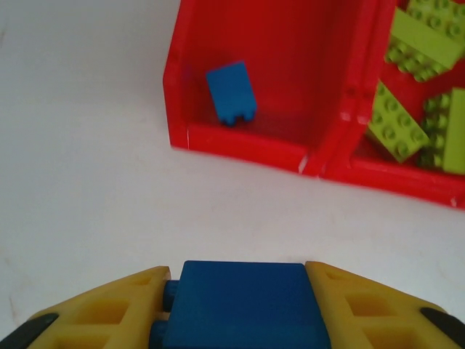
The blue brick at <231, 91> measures 32 mm across.
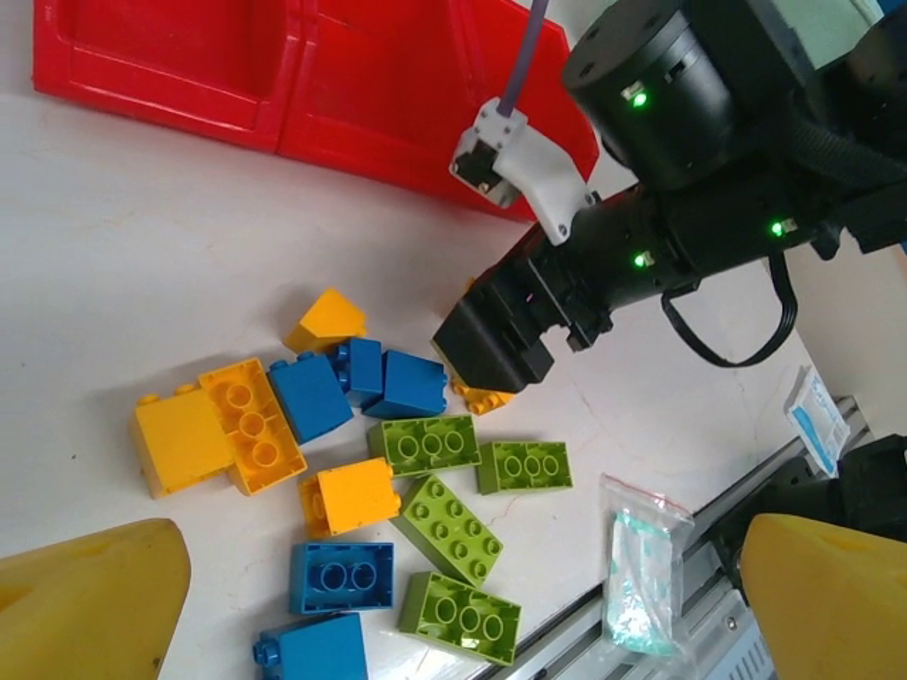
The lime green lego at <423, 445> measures 32 mm across.
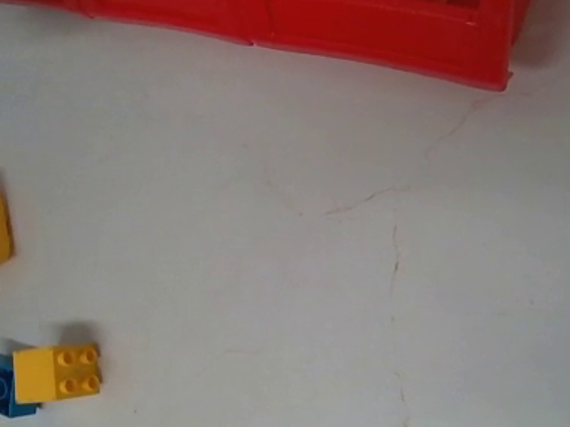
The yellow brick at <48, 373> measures 29 mm across.
